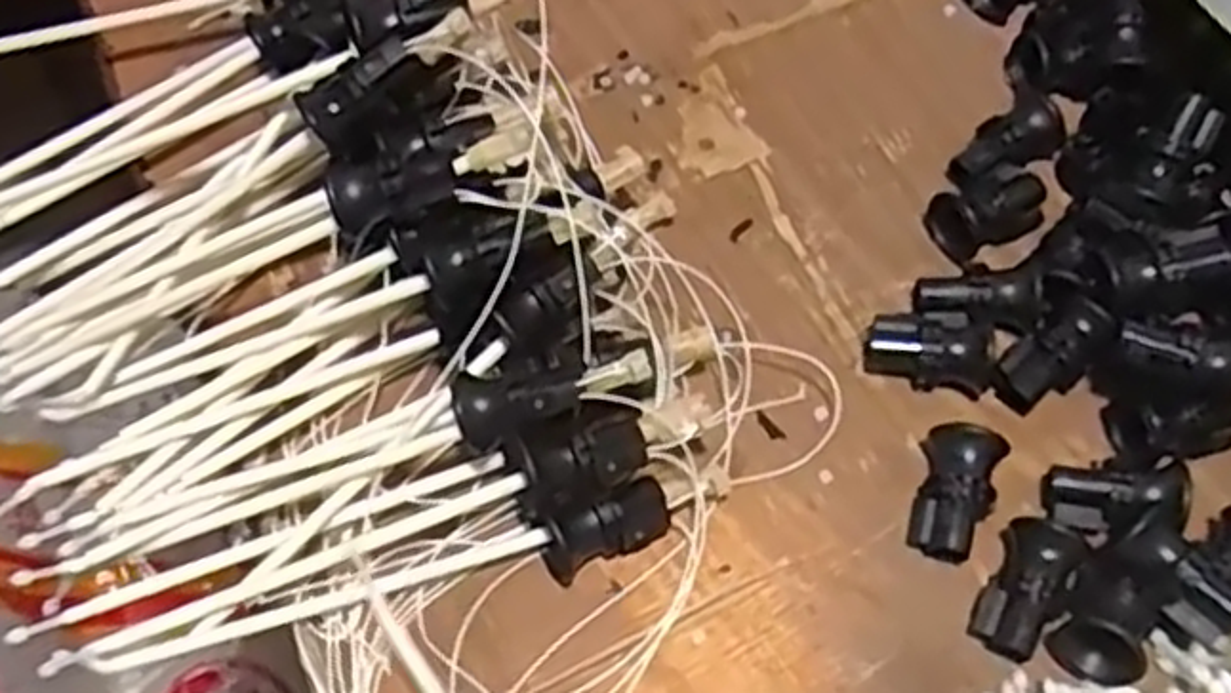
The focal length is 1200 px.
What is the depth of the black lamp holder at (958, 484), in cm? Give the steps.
Endpoints: (972, 423), (933, 558)
Actual size ≈ 5.2 cm
Apparent size = √((972 − 933)² + (558 − 423)²) = 141 px
Depth = focal length × actual size ÷ apparent size = 1200 × 5.2 ÷ 141 = 44.3 cm
